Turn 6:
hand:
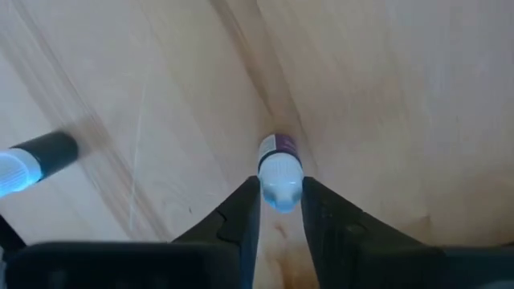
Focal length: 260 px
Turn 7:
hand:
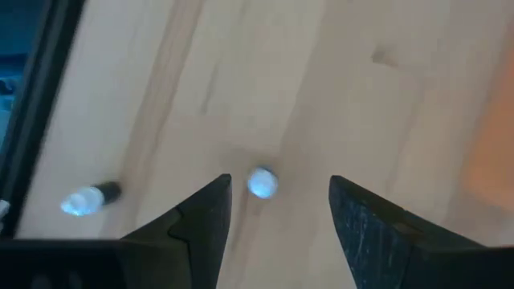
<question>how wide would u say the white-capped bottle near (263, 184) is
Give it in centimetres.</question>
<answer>2.1 cm.</answer>
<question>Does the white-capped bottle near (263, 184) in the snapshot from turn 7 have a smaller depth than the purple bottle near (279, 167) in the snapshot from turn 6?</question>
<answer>No.</answer>
